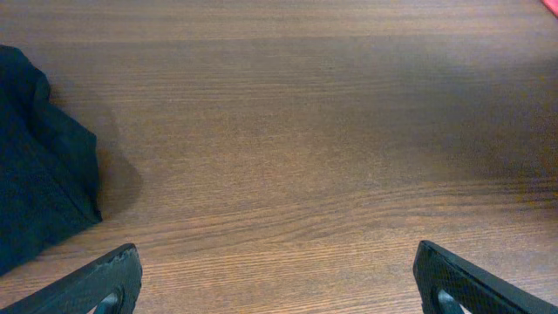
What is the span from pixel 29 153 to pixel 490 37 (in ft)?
1.968

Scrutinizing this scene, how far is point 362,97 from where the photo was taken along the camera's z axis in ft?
1.157

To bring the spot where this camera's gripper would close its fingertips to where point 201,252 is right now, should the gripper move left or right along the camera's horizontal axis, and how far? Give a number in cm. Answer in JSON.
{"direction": "left", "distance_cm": 7.0}

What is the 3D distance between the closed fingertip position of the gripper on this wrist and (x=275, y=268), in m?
0.173

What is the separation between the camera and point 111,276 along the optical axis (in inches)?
3.10

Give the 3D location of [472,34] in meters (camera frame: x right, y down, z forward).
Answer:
(0.293, -0.187, 0.426)

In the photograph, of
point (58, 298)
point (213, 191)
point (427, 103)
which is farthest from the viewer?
point (427, 103)

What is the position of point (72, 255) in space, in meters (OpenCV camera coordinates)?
(-0.183, 0.086, 0.247)

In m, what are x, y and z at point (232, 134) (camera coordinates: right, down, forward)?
(-0.053, -0.025, 0.315)

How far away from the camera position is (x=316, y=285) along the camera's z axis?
25.0 cm

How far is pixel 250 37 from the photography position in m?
0.387

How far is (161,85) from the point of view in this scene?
1.110ft

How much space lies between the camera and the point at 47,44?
0.354 m

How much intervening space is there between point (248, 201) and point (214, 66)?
0.183 m

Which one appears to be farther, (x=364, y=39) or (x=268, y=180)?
(x=364, y=39)

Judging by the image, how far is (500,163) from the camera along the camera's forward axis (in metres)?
0.324

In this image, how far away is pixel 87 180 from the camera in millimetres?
260

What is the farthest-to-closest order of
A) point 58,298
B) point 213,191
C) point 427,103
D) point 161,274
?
point 427,103, point 213,191, point 161,274, point 58,298

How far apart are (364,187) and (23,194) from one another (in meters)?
0.317

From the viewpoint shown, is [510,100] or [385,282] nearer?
[385,282]

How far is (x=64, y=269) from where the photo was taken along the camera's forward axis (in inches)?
9.49

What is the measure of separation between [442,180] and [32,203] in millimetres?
399

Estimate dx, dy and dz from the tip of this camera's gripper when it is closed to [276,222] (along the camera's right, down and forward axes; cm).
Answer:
(-0.3, 2.9, 17.8)

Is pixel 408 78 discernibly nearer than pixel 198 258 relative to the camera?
No

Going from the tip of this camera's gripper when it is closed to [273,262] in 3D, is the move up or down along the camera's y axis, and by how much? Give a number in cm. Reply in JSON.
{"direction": "down", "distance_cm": 6.1}

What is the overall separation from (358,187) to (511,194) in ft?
0.560

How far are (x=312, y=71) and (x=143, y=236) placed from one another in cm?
27.2
